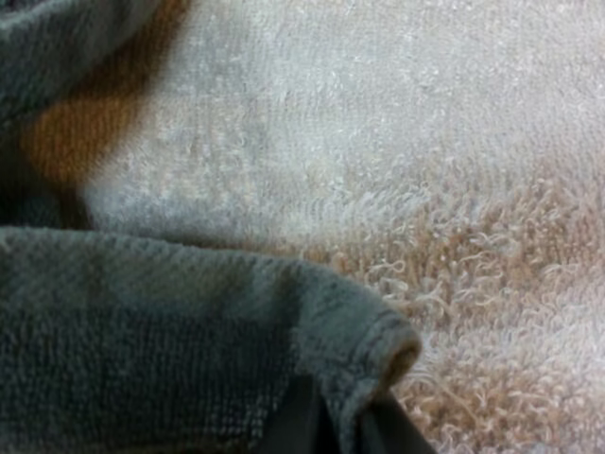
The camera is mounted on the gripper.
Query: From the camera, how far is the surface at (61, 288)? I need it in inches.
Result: Around 5.5 inches.
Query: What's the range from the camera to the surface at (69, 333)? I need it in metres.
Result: Around 0.137 metres.
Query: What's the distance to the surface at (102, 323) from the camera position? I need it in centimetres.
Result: Around 13.8 centimetres.
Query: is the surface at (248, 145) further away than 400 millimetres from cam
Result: Nope.
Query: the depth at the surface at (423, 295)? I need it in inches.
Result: Around 6.3 inches.
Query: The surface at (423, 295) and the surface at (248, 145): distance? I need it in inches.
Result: Around 2.6 inches.
